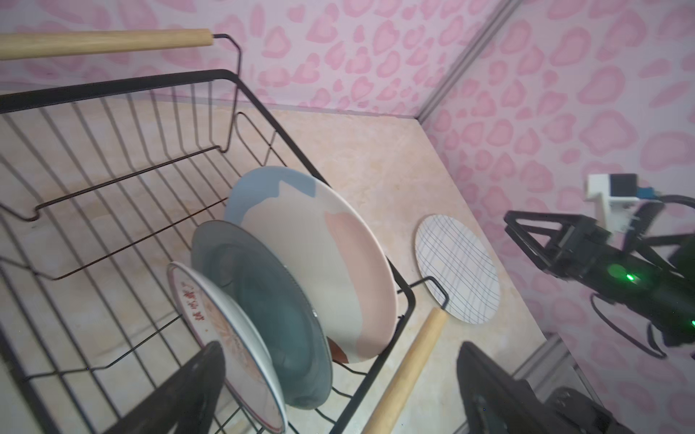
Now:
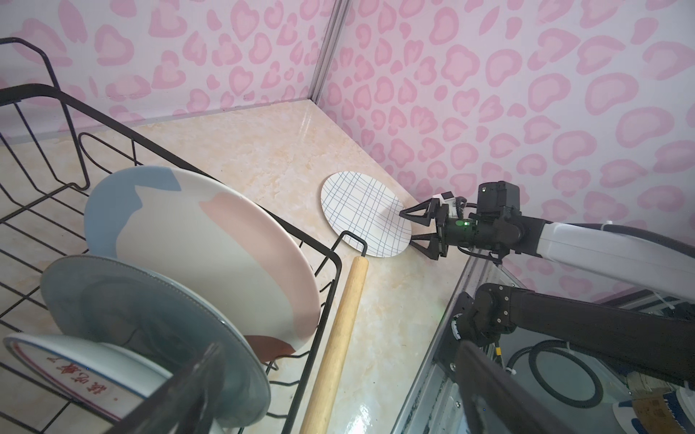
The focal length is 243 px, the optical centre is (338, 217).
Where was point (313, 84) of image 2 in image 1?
[424, 105]
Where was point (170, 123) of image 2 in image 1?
[294, 113]
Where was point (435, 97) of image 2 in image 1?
[561, 159]
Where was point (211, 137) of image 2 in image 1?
[322, 134]
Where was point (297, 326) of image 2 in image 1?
[360, 344]
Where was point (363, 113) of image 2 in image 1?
[468, 149]
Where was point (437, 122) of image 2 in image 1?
[553, 185]
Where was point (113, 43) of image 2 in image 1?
[278, 41]
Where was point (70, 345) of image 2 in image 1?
[216, 293]
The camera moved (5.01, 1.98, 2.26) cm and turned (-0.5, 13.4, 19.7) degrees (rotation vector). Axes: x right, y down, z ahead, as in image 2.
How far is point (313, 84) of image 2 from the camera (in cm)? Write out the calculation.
Same point in image 1: (424, 105)
Lens distortion: small, but non-square pixels can throw off triangulation
Estimated depth ≈ 85.9 cm
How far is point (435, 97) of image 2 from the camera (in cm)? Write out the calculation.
Same point in image 1: (561, 159)
Lens distortion: small, but non-square pixels can throw off triangulation
Estimated depth ≈ 67.3 cm
